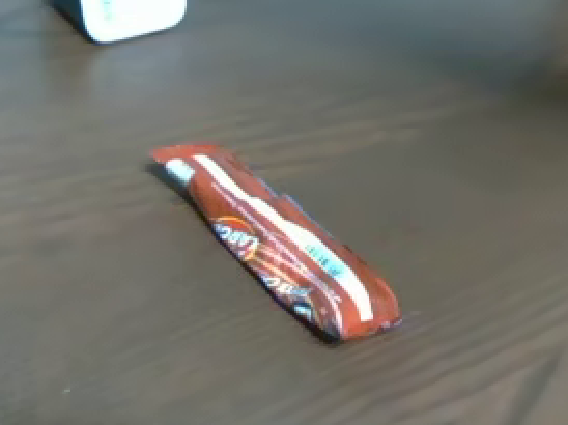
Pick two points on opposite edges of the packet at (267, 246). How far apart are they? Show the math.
Actual span ≈ 4.2 cm
Edges: (249, 268), (300, 208)
Span in the image = √((300 − 249)² + (268 − 208)²) = 79 px
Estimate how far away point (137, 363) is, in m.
0.306
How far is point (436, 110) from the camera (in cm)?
51.0
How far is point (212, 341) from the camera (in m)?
0.321
